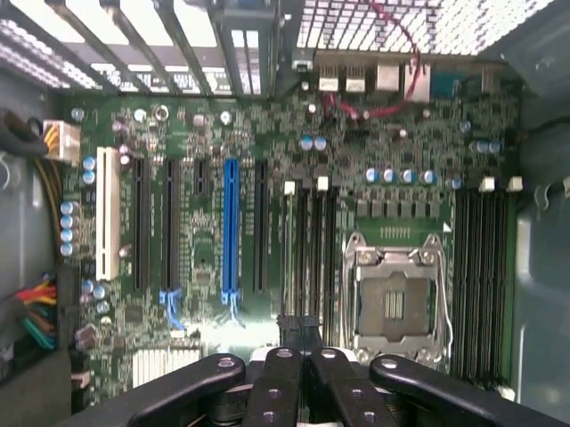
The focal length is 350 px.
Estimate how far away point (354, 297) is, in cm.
24.6
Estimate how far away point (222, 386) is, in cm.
9.2
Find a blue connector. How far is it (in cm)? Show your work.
Location: (230, 166)
Edge pixels: (229, 303), (232, 159)
Span in pixels = √((232 - 229)² + (303 - 159)²) = 144 px
Actual span ≈ 9.7 cm
Depth = focal length × actual span / span in pixels = 350 × 9.7 / 144 = 23.6 cm
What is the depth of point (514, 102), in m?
0.254
